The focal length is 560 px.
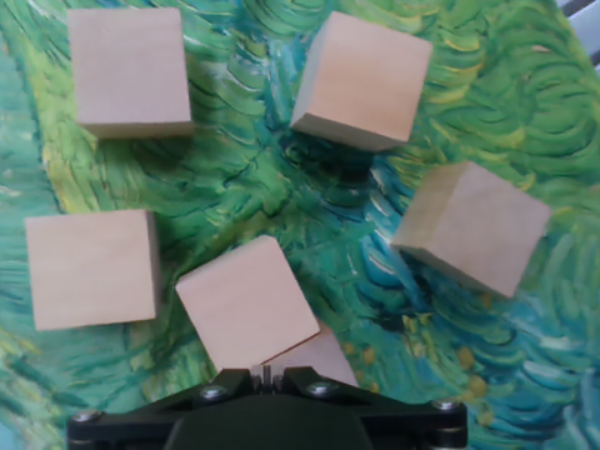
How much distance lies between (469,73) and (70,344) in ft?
1.021

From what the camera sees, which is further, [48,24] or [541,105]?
[541,105]

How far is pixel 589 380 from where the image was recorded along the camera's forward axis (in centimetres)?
40.2

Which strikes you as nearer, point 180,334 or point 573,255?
point 180,334

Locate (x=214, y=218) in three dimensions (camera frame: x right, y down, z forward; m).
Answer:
(-0.053, -0.004, 0.349)

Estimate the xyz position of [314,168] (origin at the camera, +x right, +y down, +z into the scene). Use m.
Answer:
(0.009, -0.036, 0.359)

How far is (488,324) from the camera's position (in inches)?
15.31

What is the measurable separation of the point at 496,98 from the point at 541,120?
3.6cm

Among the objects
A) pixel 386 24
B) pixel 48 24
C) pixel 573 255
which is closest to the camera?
pixel 48 24

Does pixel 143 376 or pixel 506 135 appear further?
pixel 506 135

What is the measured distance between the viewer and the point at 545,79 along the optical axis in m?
0.395

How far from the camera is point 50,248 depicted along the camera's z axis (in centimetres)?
28.5

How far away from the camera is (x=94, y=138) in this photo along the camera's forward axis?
0.340 meters

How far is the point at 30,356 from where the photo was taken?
0.337 metres

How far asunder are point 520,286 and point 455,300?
1.84 inches

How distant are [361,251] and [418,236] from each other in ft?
0.155

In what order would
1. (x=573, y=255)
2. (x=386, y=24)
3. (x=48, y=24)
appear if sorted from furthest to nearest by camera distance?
(x=573, y=255) > (x=386, y=24) > (x=48, y=24)

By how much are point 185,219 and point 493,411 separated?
243mm

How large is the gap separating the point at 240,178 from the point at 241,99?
5.1 centimetres

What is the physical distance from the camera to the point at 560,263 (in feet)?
1.305

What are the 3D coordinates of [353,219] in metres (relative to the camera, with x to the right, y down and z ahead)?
(0.035, -0.004, 0.372)

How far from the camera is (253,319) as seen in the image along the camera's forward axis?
0.999ft

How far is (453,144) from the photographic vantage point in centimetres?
37.9
